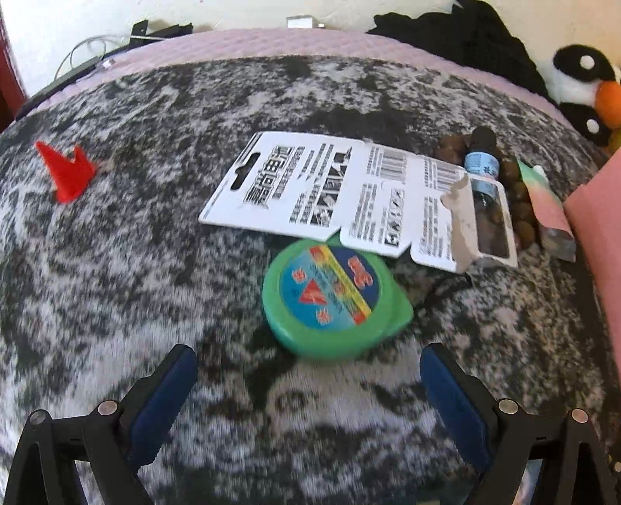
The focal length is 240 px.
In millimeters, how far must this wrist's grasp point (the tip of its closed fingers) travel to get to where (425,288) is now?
66

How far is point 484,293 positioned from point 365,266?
0.084 metres

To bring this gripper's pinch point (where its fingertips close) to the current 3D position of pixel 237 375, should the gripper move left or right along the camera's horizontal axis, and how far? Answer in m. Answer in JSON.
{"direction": "left", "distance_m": 0.030}

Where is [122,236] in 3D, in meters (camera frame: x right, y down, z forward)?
(-0.110, -0.013, 0.133)

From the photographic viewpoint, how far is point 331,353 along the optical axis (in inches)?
3.96

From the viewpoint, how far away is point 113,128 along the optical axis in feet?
0.599

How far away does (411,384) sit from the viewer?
109 mm

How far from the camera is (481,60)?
310 millimetres

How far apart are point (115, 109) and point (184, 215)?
0.653ft

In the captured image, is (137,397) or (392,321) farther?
(392,321)

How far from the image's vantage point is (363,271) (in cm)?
11.4

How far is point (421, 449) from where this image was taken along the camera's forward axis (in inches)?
3.74

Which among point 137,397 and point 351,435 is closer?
point 137,397

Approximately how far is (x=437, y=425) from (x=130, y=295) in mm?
167

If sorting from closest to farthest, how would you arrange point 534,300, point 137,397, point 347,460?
point 137,397
point 347,460
point 534,300

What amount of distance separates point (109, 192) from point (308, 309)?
6.28 inches

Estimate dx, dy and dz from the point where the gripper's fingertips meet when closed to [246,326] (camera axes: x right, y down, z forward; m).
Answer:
(-0.027, -0.004, -0.014)

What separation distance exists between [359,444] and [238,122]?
224 mm

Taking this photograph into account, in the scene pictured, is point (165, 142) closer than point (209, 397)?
No

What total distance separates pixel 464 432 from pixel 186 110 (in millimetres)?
281

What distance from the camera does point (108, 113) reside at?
7.76 inches

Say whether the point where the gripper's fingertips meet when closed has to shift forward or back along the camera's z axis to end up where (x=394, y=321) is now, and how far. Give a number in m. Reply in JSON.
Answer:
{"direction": "back", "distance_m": 0.025}

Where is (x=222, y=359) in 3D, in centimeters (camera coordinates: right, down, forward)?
(-3.7, 4.5, 10.8)

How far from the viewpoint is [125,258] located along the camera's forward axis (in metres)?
0.126

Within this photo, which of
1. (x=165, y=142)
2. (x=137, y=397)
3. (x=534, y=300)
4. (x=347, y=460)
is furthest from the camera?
(x=165, y=142)

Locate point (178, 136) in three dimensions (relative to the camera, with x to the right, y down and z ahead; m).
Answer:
(-0.100, -0.095, 0.177)

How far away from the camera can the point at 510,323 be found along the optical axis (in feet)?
0.408
